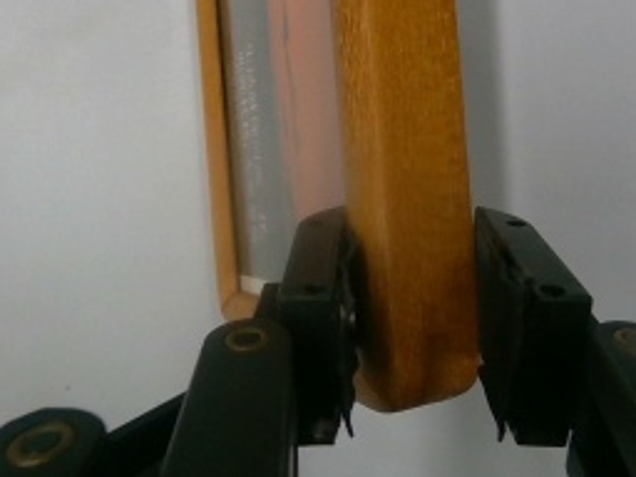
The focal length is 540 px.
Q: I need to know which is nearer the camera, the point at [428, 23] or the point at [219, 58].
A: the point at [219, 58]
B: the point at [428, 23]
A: B
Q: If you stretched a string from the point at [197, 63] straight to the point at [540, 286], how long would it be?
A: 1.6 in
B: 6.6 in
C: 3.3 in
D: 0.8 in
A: B
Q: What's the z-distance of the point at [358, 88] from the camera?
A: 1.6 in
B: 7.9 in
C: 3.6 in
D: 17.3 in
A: C
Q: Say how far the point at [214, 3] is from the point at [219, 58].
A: 0.8 in
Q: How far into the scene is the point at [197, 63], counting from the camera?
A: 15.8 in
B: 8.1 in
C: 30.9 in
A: B
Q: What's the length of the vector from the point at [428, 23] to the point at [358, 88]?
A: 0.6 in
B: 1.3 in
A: A
